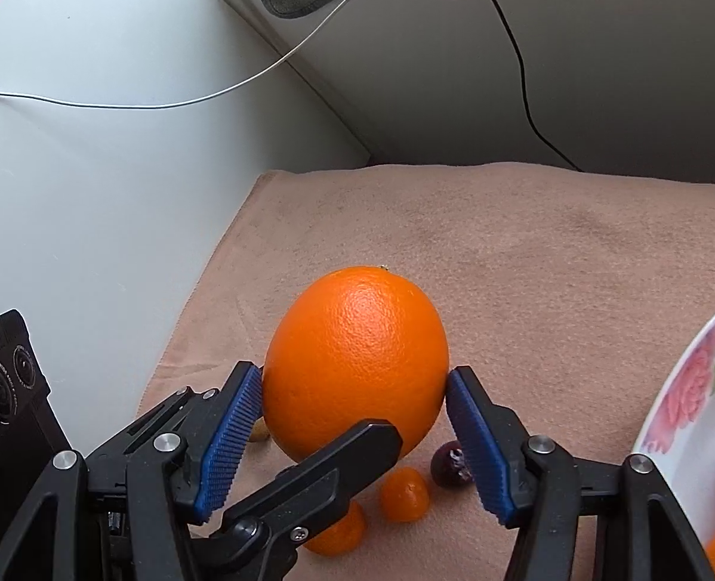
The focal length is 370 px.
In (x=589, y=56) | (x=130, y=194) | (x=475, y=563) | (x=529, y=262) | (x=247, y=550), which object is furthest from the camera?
(x=130, y=194)

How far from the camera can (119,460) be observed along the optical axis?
0.070 metres

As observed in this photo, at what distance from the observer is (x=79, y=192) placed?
254 millimetres

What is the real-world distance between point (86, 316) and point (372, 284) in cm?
30.7

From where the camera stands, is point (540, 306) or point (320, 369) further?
point (540, 306)

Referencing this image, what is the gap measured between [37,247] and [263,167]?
0.265m

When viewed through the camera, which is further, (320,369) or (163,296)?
(163,296)

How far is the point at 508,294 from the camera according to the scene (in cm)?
18.1

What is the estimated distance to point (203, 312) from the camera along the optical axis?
1.130 ft

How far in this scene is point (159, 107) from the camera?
290mm

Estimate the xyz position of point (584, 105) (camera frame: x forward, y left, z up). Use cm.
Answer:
(25.3, -20.6, 16.4)

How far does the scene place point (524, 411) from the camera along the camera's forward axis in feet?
0.499

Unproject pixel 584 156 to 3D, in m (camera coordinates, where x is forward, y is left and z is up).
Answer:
(0.309, -0.236, 0.136)

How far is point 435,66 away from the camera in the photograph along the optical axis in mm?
304

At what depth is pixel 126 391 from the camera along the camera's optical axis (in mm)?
318

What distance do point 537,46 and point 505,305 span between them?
0.224 meters

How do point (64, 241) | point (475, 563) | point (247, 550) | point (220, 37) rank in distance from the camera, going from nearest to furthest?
point (247, 550) < point (475, 563) < point (64, 241) < point (220, 37)

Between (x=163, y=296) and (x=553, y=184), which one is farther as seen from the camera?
(x=163, y=296)

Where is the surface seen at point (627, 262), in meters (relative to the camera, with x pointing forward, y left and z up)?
(0.147, -0.135, 0.012)

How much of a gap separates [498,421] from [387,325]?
0.143ft

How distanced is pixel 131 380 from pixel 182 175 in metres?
0.220

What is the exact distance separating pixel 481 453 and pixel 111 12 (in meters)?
0.436

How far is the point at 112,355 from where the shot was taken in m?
0.303
